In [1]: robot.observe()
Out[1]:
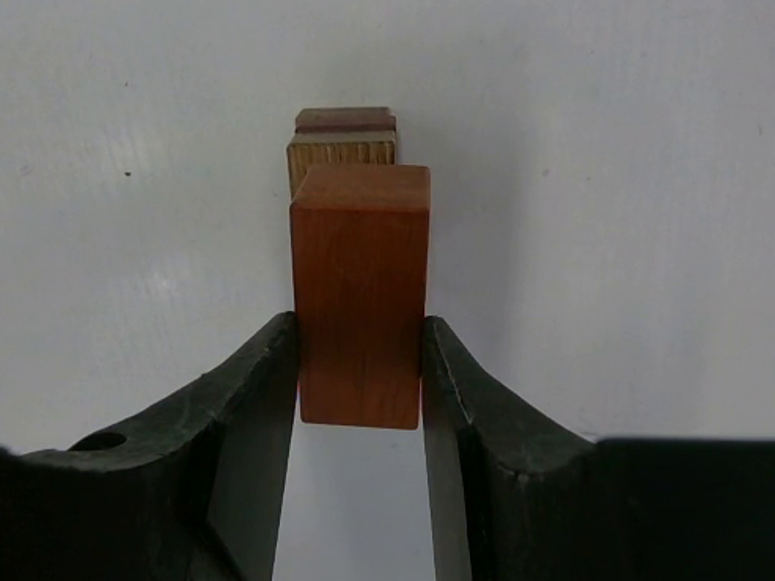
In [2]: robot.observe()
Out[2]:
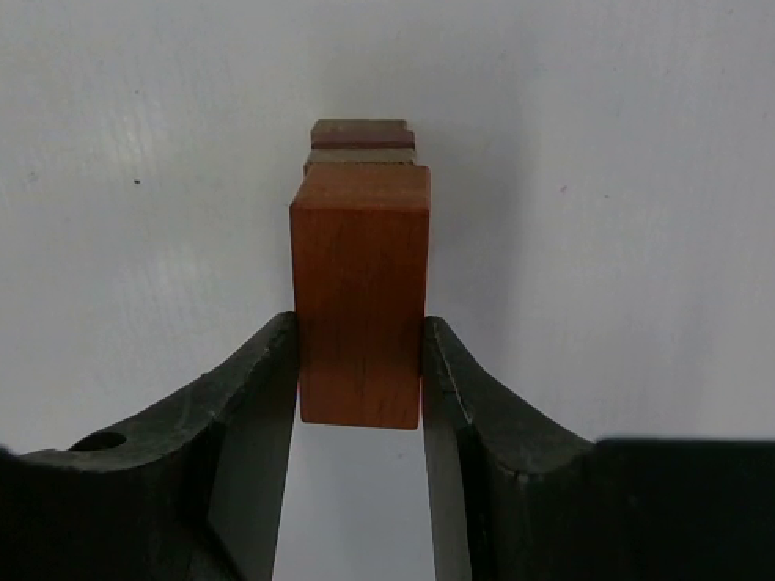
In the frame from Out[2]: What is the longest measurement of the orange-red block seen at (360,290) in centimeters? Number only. 6.7
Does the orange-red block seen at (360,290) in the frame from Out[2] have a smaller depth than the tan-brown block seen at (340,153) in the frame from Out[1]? Yes
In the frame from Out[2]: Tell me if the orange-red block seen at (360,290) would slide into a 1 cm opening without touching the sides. No
